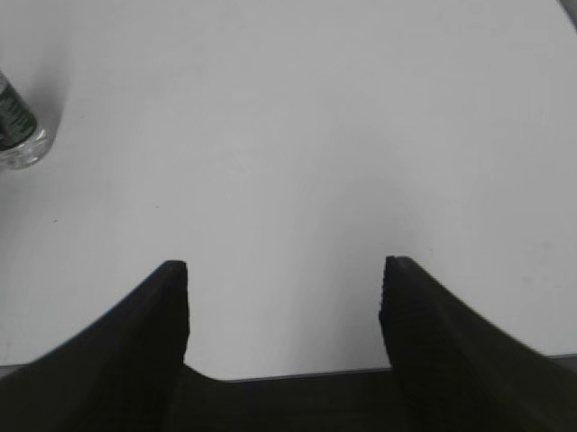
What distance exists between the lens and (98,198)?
43.0 centimetres

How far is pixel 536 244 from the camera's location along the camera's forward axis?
1.213 feet

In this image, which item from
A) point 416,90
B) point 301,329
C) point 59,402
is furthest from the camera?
point 416,90

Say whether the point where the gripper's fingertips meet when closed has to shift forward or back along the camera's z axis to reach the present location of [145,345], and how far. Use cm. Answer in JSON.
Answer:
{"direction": "back", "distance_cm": 3.3}

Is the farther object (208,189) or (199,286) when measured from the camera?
(208,189)

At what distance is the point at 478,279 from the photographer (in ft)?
1.182

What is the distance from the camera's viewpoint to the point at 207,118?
0.466 m

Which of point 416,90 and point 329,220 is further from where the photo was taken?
point 416,90

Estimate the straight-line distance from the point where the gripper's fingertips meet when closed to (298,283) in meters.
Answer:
0.255

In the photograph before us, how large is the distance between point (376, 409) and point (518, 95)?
0.328 meters

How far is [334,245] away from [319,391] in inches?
4.63

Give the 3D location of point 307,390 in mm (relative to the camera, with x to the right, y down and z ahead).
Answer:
(13, 146, 339)

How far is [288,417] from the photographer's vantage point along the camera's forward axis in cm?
33.1

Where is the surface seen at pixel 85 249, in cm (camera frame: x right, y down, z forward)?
(-18.7, 4.6, 40.5)

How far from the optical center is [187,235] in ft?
1.321

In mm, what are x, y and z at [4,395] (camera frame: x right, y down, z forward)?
(-42, 28, 64)

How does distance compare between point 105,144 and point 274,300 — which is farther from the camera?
point 105,144

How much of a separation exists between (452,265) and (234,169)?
0.216 metres

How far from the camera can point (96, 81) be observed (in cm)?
50.5

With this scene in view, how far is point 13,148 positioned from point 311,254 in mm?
303

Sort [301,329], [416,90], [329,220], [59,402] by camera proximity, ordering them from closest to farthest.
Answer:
[59,402] < [301,329] < [329,220] < [416,90]

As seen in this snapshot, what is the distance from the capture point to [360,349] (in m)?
0.343

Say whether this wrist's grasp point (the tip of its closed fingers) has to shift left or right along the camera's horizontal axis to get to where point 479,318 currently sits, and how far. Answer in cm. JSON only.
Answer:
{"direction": "right", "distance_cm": 3.8}

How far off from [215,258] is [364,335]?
5.57 inches

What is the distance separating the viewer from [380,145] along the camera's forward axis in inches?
16.94

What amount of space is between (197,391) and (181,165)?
210mm

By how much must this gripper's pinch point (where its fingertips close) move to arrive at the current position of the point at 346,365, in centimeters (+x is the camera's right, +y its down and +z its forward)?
(4.4, 10.1, 21.7)
